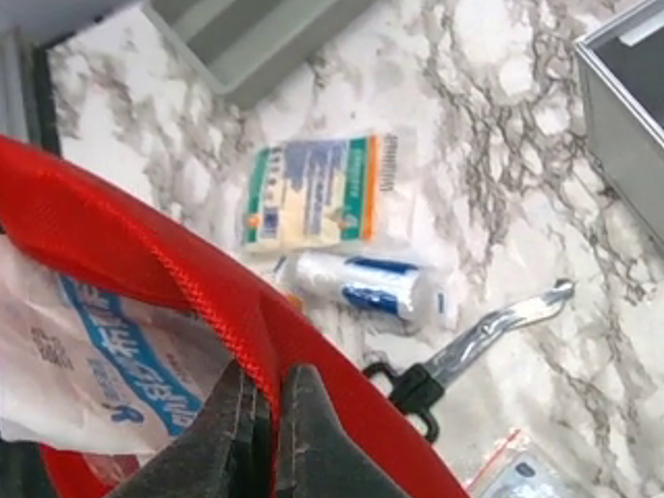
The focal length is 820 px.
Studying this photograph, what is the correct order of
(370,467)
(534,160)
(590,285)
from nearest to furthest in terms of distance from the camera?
1. (370,467)
2. (590,285)
3. (534,160)

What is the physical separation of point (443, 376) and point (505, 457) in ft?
0.194

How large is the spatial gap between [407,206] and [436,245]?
36mm

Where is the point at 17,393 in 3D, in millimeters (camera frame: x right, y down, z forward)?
(-75, 35, 192)

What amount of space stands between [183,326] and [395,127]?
40.7cm

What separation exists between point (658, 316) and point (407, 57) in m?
0.258

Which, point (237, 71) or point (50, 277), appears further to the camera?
point (237, 71)

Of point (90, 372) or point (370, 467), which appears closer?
point (370, 467)

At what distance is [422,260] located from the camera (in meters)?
0.524

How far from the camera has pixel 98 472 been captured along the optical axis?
0.194 meters

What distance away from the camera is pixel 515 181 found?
0.525 metres

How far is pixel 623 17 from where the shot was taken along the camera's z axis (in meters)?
0.408

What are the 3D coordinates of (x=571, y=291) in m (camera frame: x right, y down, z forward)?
(0.141, 0.025, 0.481)

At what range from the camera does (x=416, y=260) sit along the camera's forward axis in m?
0.525

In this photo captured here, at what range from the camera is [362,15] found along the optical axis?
627mm

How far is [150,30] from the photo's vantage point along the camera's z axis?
70.5cm

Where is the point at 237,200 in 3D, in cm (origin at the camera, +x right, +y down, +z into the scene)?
(-6.9, -3.5, 59.7)

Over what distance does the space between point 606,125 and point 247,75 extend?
272 mm

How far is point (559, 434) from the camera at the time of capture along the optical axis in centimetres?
45.2

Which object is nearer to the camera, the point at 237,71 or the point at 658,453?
the point at 658,453

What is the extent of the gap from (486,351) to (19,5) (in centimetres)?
54.4

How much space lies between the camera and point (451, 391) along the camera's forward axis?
483 mm

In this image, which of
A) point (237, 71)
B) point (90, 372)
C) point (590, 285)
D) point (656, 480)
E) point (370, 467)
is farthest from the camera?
point (237, 71)
